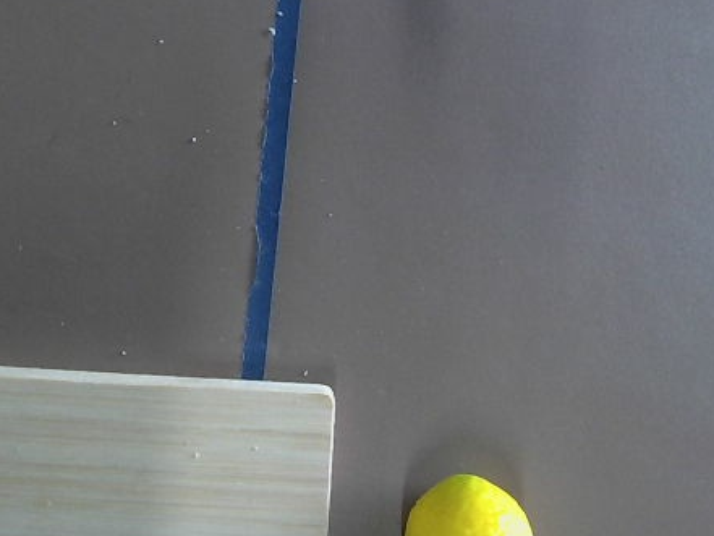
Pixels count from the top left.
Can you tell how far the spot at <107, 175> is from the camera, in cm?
31.5

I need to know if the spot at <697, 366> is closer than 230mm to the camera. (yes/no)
no

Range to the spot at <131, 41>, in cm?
31.1

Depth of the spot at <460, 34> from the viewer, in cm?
31.9

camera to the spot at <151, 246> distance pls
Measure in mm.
318

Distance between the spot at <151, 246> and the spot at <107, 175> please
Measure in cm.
3.5

